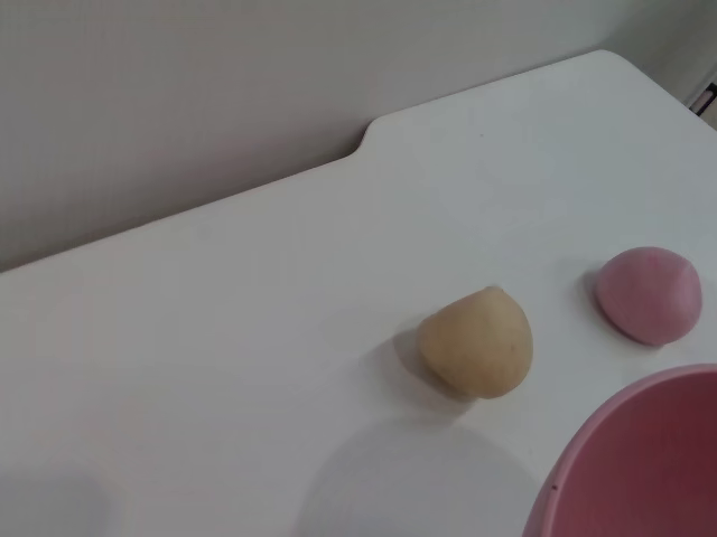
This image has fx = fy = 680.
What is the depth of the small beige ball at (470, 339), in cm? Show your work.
Physical span ≈ 5.1 cm
Endpoints: (452, 302), (500, 396)
Span in pixels = sqrt((500 - 452)^2 + (396 - 302)^2) = 106 px
Depth = focal length * physical span / span in pixels = 680 * 5.1 / 106 = 32.7 cm
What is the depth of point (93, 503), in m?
0.26
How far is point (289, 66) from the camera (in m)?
0.39
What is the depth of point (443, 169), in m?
0.49
